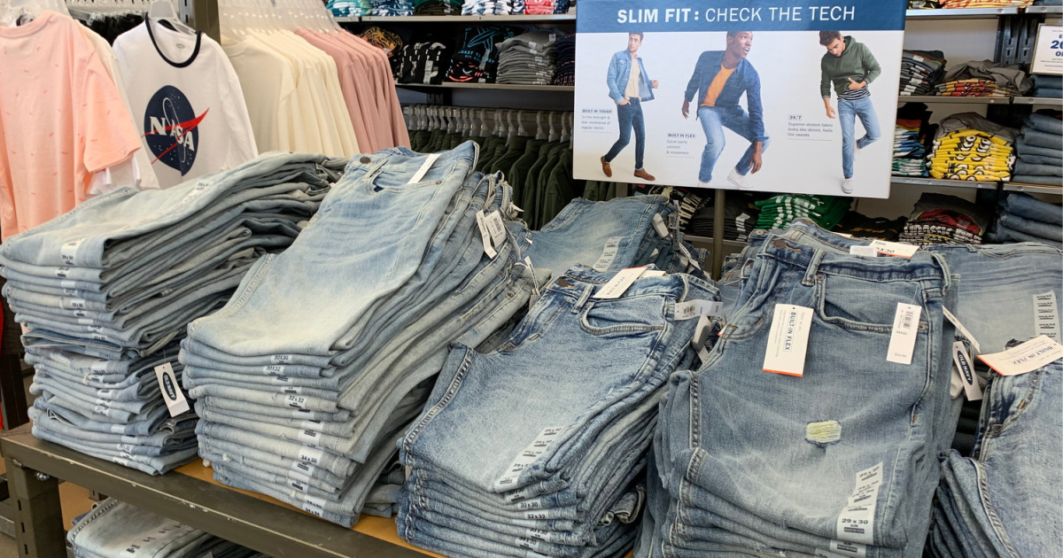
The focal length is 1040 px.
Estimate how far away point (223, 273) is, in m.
2.075
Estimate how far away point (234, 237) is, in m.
2.090
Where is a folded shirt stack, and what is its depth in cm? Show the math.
Location: (945, 221)
Edges: (904, 223), (989, 220)
Size in pixels = sqrt((989 - 904)^2 + (223 - 220)^2) = 85 px
Actual size: about 31.4 cm
Depth = focal length * actual size / size in pixels = 1040 * 31.4 / 85 = 384.2 cm
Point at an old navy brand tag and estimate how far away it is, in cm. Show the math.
Location: (787, 340)
Edges: (781, 373), (794, 305)
Size in pixels = sqrt((794 - 781)^2 + (373 - 305)^2) = 69 px
Actual size: about 11.8 cm
Depth = focal length * actual size / size in pixels = 1040 * 11.8 / 69 = 177.9 cm
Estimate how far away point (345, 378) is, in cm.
178.1
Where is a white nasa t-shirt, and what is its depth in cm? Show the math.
Location: (184, 102)
Edges: (142, 23), (218, 170)
Size in pixels = sqrt((218 - 142)^2 + (170 - 23)^2) = 165 px
Actual size: about 44.1 cm
Depth = focal length * actual size / size in pixels = 1040 * 44.1 / 165 = 278.0 cm
